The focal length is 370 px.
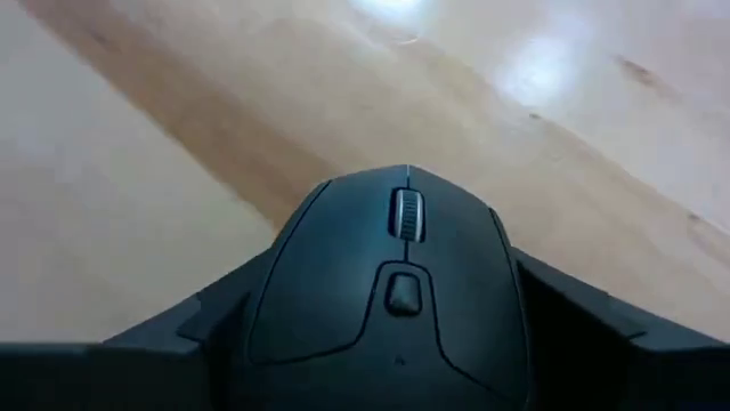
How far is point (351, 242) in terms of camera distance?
0.250ft

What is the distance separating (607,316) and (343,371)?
0.158ft

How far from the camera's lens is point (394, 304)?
0.066m

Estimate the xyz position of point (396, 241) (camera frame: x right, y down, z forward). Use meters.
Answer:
(0.007, 0.007, 0.076)

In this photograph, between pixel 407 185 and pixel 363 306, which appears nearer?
pixel 363 306

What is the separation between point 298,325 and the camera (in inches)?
2.60

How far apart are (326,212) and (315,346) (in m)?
0.029

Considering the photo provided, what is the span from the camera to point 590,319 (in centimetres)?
6.8

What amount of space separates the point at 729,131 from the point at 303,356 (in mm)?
171

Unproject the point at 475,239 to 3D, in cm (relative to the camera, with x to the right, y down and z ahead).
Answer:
(2.4, 0.7, 8.0)

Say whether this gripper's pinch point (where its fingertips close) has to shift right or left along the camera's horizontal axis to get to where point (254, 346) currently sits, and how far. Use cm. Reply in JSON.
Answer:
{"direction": "left", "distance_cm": 3.0}

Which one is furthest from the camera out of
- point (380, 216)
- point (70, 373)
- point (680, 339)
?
point (380, 216)

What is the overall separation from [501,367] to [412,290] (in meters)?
0.020

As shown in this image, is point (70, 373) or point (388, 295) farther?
point (388, 295)

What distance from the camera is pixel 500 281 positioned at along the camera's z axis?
75 mm

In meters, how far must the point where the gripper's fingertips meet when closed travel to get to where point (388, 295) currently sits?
0.043

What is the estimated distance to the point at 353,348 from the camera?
6.2 centimetres

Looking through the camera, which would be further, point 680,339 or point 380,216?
point 380,216

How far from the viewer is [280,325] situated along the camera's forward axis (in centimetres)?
6.7

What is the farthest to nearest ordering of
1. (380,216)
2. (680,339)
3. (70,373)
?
(380,216) → (680,339) → (70,373)

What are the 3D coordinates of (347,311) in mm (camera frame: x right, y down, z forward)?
(-3, 19, 66)

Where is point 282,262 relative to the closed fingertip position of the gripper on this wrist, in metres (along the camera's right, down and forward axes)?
(-0.027, -0.007, -0.033)

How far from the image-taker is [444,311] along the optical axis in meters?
0.066

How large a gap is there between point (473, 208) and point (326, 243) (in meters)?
0.036

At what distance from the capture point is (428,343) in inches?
2.47

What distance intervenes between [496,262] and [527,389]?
0.96 inches
